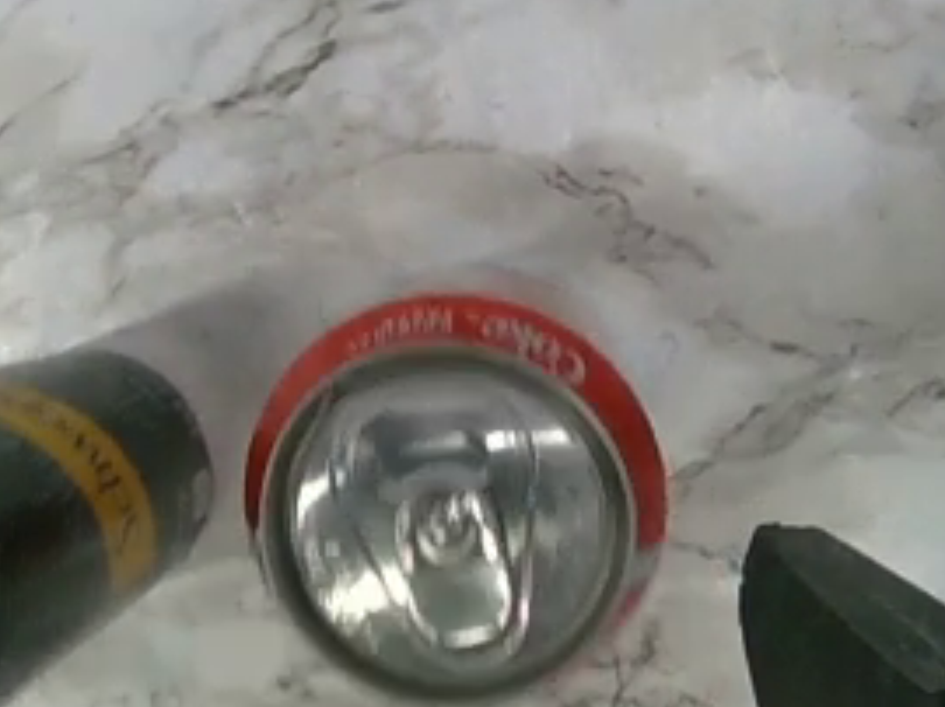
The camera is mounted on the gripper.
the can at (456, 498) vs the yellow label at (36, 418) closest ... the can
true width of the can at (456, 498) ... 6.1 cm
